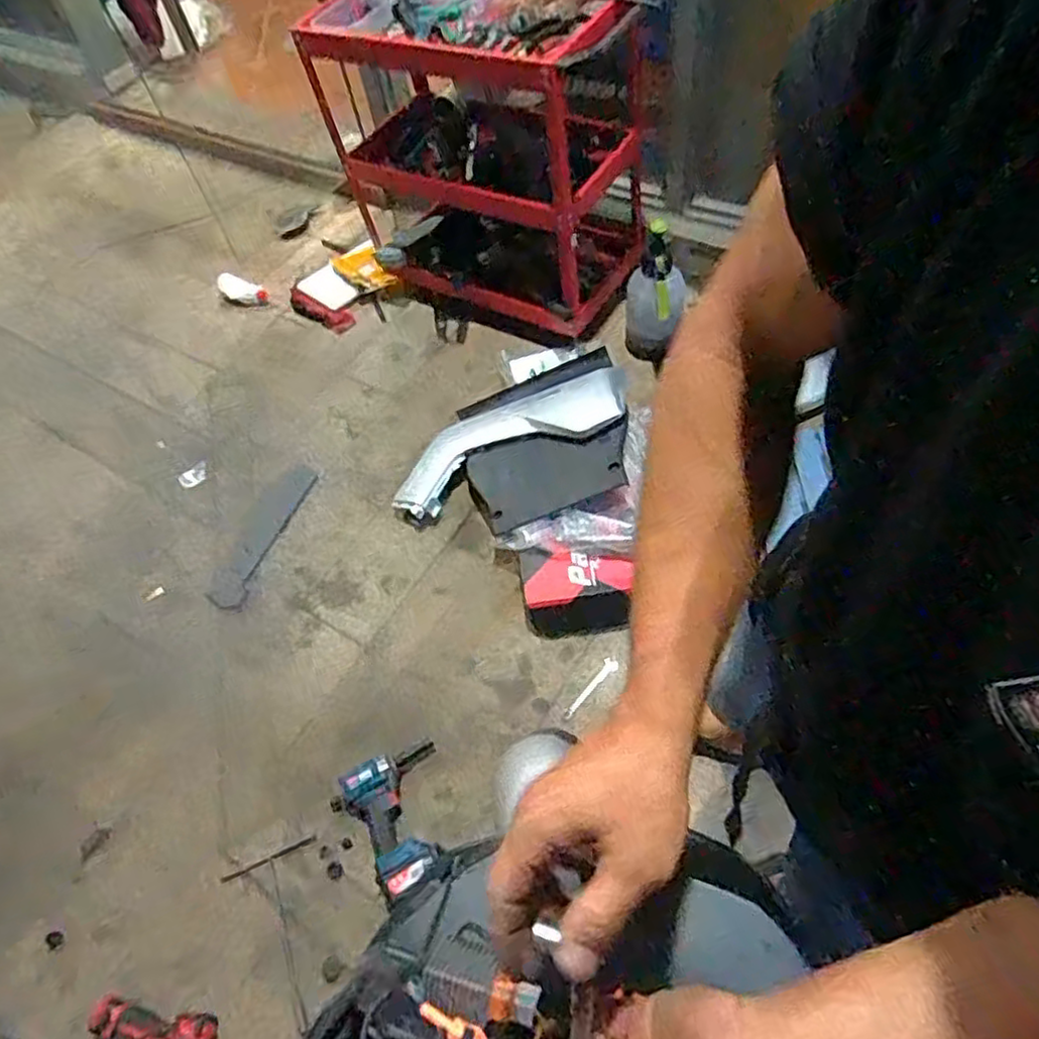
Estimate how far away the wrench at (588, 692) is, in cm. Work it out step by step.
Edge pixels: (618, 661), (563, 717)
Physical size across the line of sight ≈ 15.6 cm
Apparent size = sqrt((618 - 563)^2 + (717 - 661)^2) = 78 px
Focal length ≈ 710 px
Distance = focal length * physical size / apparent size = 710 * 15.6 / 78 = 142.0 cm
